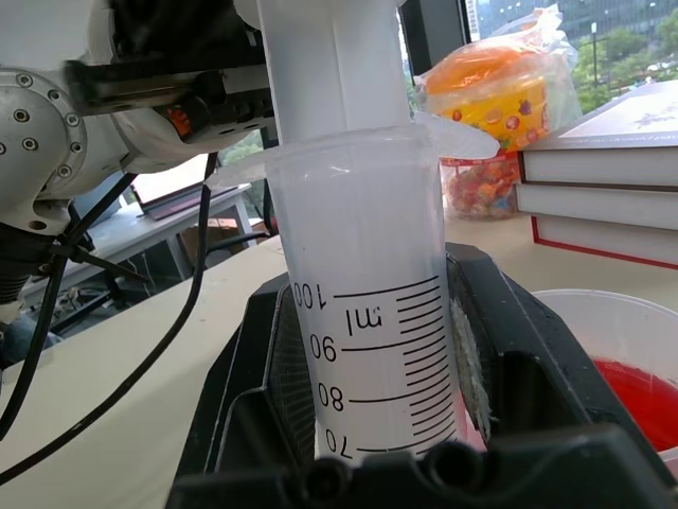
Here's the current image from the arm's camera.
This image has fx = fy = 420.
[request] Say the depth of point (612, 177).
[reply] ~12.9 in
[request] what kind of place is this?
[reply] it looks like an indoor workspace with a pale table next to a window.
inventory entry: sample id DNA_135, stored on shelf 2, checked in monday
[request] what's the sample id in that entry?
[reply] the sample id is DNA_135.
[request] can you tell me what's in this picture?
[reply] a robot gripper is holding a large clear plastic syringe over a table, with a cup of red liquid, a stack of books and some colorful plastic-wrapped items nearby.
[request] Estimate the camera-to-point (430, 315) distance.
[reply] ~3.1 in
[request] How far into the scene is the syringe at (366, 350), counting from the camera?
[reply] ~3.0 in
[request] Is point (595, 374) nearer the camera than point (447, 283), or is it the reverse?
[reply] point (595, 374)
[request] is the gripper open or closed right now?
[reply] closed around an object
